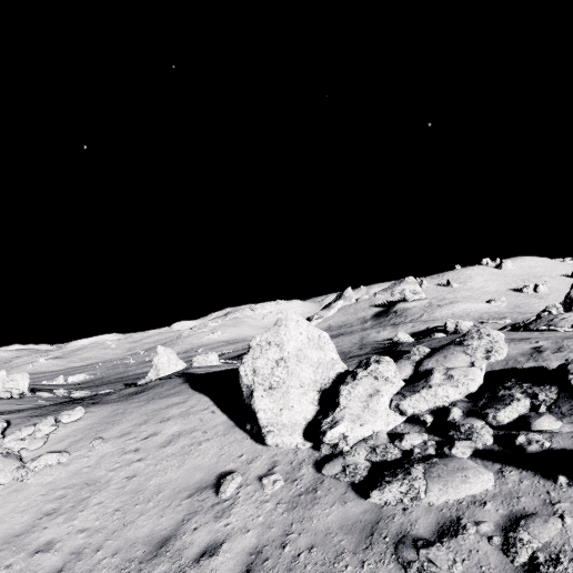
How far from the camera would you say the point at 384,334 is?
2528 inches

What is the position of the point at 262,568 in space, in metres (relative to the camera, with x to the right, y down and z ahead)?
(-0.40, 4.73, 5.50)

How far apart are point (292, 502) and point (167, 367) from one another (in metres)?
28.5

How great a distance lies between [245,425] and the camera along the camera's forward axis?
9.94 meters

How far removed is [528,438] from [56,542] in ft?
32.8

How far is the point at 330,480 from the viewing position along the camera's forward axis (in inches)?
281

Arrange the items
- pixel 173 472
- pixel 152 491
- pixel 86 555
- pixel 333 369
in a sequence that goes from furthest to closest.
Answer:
pixel 333 369 → pixel 173 472 → pixel 152 491 → pixel 86 555

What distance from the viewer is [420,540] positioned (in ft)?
16.7

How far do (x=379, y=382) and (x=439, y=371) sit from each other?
170cm

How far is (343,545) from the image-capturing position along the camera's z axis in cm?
543

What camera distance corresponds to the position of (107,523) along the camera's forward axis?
756cm

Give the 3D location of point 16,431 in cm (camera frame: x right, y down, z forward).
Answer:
(-1041, 569, 1282)

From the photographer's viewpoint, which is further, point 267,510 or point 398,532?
point 267,510

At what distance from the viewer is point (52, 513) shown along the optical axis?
825cm

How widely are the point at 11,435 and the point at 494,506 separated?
1556 centimetres

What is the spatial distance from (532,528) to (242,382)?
7.47 meters

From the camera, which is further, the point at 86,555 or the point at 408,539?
the point at 86,555

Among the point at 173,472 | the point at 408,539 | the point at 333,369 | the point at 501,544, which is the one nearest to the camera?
the point at 501,544

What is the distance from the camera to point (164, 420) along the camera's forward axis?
12049 millimetres

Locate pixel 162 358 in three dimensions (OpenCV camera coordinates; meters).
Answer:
(-11.74, 7.09, 32.62)

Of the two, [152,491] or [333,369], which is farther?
[333,369]

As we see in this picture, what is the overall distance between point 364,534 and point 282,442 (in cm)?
343

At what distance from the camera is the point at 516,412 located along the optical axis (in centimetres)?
696
